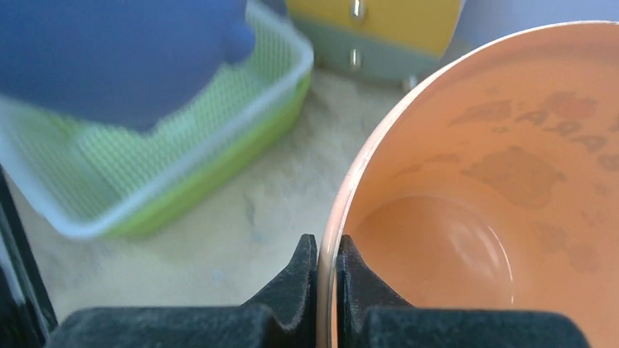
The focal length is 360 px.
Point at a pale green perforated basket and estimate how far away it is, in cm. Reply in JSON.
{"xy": [111, 181], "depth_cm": 48.5}
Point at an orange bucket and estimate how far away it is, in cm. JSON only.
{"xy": [504, 209], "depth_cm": 22.2}
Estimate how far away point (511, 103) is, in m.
0.174
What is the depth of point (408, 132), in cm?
17.0
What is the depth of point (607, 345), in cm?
19.5
